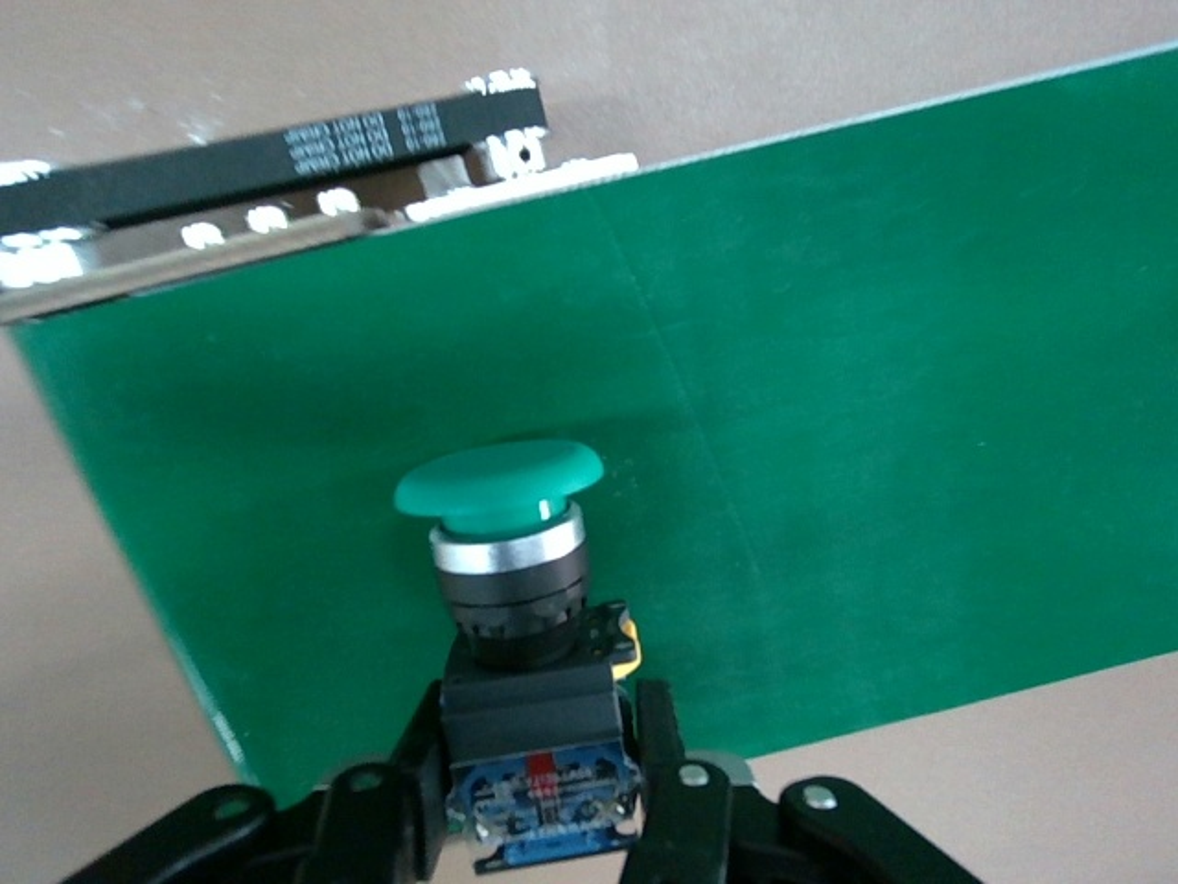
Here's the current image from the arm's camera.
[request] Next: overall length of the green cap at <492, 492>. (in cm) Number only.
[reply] 4.0
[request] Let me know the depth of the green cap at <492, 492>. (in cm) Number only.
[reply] 12.9
